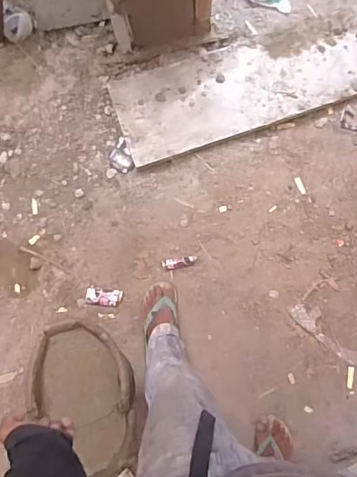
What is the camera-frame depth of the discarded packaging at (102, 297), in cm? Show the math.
Edge pixels: (85, 296), (122, 299)
Actual span across the view ~ 11.5 cm
Span in the image = sqrt((122 - 85)**2 + (299 - 296)**2) = 37 px
Focal length ~ 460 px
Distance = focal length * actual span / span in the image = 460 * 11.5 / 37 = 143.0 cm
